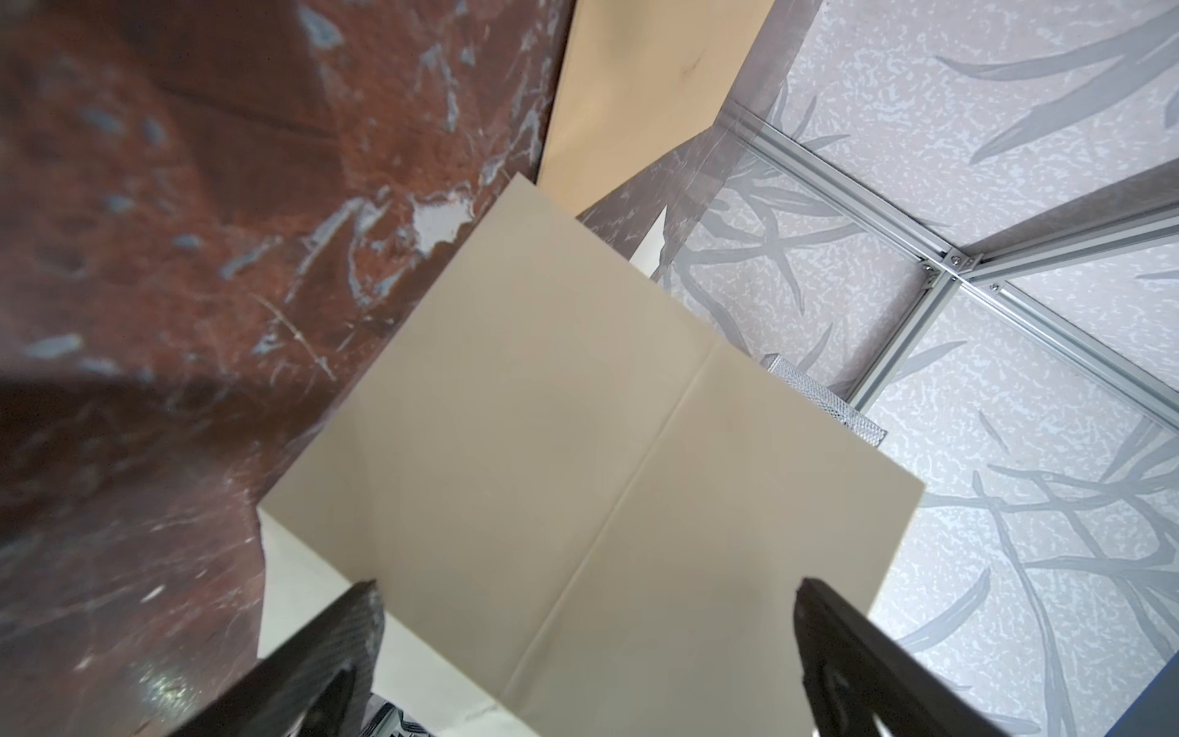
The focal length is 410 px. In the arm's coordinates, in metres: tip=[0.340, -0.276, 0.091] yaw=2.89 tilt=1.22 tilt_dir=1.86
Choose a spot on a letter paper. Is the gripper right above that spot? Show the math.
Letter paper: at (573, 459)
Spot straight below the gripper: (427, 472)
Error right in the image ≈ 0.023 m
Error up in the image ≈ -0.008 m, ignoring height (the point only appears above the landing spot because of the viewpoint)
Image right, in the arm's axes = (cos(yaw), sin(yaw)) = (cos(2.89), sin(2.89)) = (-0.969, 0.249)
Image up, in the arm's axes = (-sin(yaw), cos(yaw)) = (-0.249, -0.969)
Move = error right × image right + error up × image up = 0.023 × (-0.969, 0.249) + (-0.008) × (-0.249, -0.969) = (-0.020, 0.013) m
Goal = tip + move = (0.340, -0.276) + (-0.020, 0.013) = (0.320, -0.263) m
Distance to move = √((-0.020)² + 0.013²) = 0.024 m
Lined up (within 0.02 m)? 0.024 ≥ 0.02, so no
